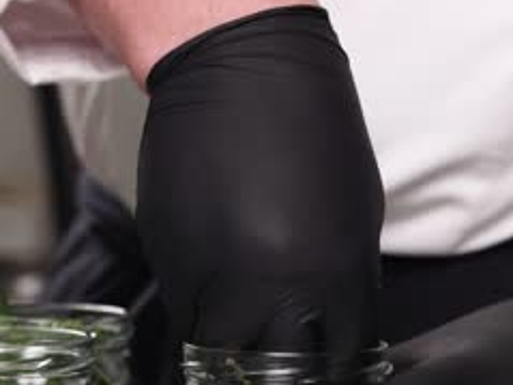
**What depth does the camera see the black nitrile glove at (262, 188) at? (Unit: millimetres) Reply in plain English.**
That's 1045 mm.

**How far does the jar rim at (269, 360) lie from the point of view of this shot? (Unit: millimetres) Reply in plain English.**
The depth is 1034 mm.

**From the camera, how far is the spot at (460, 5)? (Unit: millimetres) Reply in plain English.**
Estimated at 1185 mm.

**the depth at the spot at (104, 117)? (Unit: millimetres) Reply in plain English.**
Roughly 1378 mm.

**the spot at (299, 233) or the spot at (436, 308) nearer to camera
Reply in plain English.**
The spot at (299, 233) is nearer.

